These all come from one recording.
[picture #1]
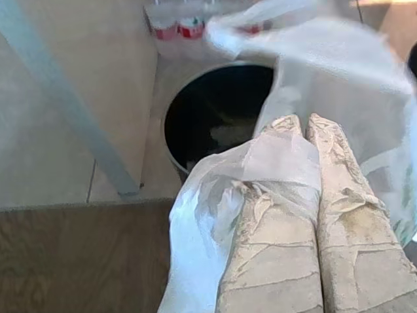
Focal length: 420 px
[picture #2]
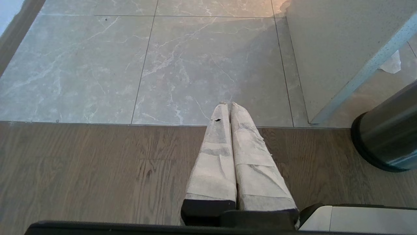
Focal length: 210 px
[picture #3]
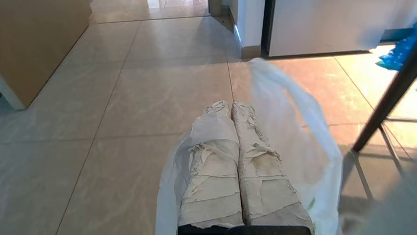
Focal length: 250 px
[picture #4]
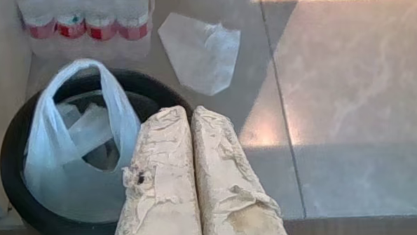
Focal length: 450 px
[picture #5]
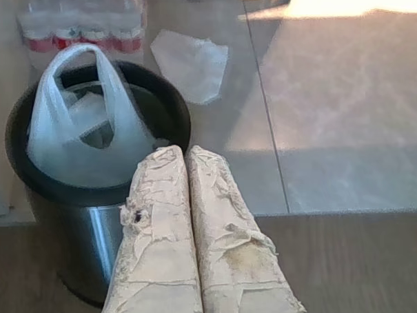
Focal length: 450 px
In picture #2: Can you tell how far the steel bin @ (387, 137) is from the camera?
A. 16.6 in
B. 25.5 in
B
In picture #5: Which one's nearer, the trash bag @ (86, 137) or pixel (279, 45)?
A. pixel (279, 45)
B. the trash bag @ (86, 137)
B
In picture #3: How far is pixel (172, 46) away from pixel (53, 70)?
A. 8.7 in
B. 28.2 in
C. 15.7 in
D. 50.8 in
B
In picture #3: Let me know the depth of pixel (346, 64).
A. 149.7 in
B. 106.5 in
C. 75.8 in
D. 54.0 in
D
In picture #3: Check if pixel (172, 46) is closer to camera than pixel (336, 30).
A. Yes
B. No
B
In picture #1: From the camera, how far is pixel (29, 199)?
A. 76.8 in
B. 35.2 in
B
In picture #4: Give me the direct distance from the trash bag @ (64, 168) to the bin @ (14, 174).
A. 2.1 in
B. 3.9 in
A
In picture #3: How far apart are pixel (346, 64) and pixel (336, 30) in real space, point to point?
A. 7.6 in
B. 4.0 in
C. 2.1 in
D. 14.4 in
A
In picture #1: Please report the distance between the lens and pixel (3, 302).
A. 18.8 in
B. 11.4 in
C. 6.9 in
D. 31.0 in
D
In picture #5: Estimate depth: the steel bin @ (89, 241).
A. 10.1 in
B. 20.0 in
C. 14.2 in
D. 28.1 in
B
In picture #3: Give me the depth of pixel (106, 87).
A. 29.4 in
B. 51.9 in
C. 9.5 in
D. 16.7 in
B
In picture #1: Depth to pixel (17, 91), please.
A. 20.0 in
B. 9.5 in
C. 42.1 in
C
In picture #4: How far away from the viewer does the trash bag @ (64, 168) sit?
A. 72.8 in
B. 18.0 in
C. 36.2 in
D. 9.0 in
B
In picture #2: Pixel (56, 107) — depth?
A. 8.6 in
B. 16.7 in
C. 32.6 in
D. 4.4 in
C
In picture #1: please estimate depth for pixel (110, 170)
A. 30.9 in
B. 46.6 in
A
